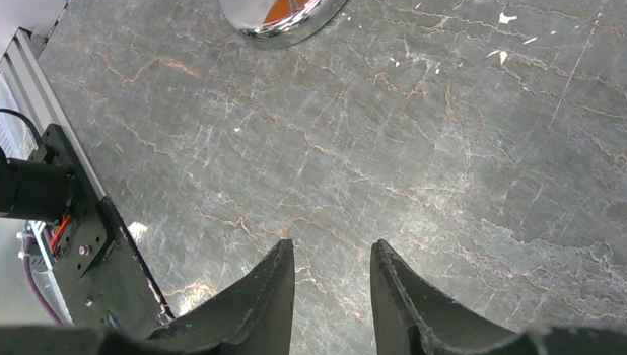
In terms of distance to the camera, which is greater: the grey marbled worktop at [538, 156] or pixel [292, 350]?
Pixel [292, 350].

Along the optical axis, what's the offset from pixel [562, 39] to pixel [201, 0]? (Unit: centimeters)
19.2 cm.

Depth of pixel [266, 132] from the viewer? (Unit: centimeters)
37.0 cm.

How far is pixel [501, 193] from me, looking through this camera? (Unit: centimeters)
25.8 cm.

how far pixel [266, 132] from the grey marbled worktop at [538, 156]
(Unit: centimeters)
21.0 cm.

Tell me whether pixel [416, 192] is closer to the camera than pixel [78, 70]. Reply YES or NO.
YES.

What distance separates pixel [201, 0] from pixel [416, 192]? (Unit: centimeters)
30.2 cm.

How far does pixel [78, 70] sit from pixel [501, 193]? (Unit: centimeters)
51.7 cm.

